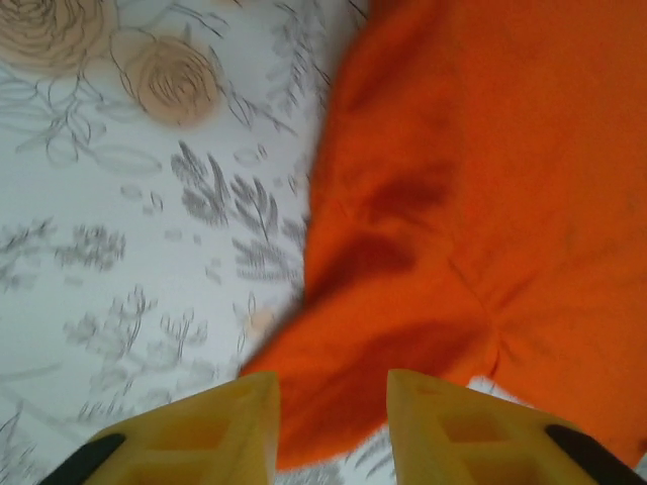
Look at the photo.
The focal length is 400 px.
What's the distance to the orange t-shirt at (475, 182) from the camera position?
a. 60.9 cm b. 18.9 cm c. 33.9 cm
b.
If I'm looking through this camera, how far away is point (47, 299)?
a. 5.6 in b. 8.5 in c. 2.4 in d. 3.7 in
a.
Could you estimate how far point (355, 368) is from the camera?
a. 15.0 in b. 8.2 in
b.
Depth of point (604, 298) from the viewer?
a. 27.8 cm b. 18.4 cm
a.
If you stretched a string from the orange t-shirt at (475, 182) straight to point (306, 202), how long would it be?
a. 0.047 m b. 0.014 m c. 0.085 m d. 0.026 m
c.
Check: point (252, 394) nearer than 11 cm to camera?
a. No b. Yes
b.
